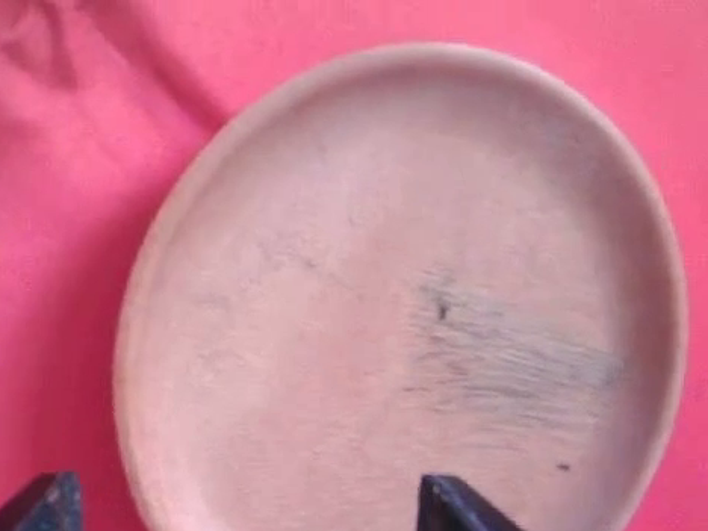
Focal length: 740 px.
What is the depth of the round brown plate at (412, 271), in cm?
18.6
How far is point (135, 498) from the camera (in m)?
0.168
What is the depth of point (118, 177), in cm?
16.6
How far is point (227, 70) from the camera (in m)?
0.169
